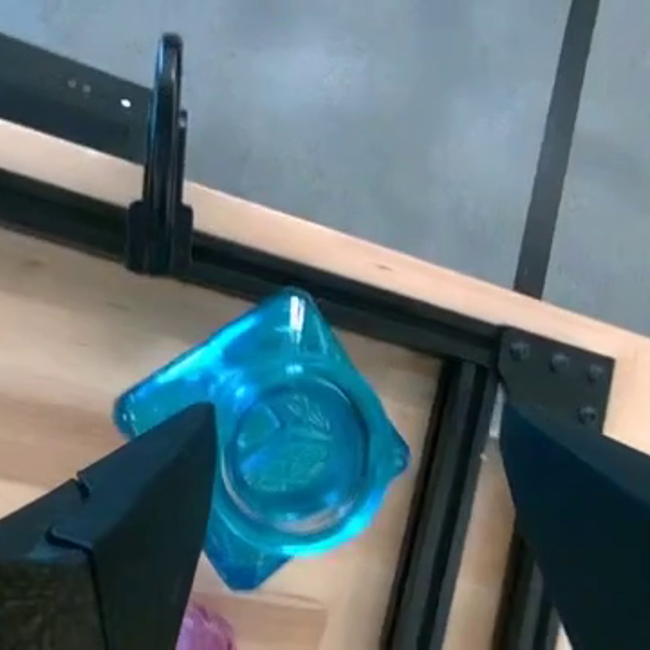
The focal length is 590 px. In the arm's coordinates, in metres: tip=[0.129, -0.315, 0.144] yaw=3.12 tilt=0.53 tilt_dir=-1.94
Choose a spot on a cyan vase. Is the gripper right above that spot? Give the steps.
Cyan vase: at (268, 443)
Going straight down, the gripper lands at: (329, 421)
Error right in the image ≈ -0.014 m
Error up in the image ≈ -0.005 m
Image right, in the arm's axes = (cos(yaw), sin(yaw)) = (cos(3.12), sin(3.12)) = (-1.000, 0.022)
Image up, in the arm's axes = (-sin(yaw), cos(yaw)) = (-0.022, -1.000)
Move = error right × image right + error up × image up = -0.014 × (-1.000, 0.022) + (-0.005) × (-0.022, -1.000) = (0.014, 0.005) m
Goal = tip + move = (0.129, -0.315) + (0.014, 0.005) = (0.143, -0.310) m
Distance to move = √(0.014² + 0.005²) = 0.015 m
Lined up (within 0.02 m)? 0.015 < 0.02, so yes
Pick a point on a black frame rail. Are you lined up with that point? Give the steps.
Black frame rail: at (439, 325)
Going straight down, the gripper lands at: (329, 421)
Error right in the image ≈ 0.079 m
Error up in the image ≈ 0.040 m
Image right, in the arm's axes = (cos(yaw), sin(yaw)) = (cos(3.12), sin(3.12)) = (-1.000, 0.022)
Image up, in the arm's axes = (-sin(yaw), cos(yaw)) = (-0.022, -1.000)
Move = error right × image right + error up × image up = 0.079 × (-1.000, 0.022) + 0.040 × (-0.022, -1.000) = (-0.080, -0.038) m
Goal = tip + move = (0.129, -0.315) + (-0.080, -0.038) = (0.049, -0.353) m
Distance to move = √((-0.080)² + (-0.038)²) = 0.089 m
Lined up (within 0.02 m)? 0.089 ≥ 0.02, so no
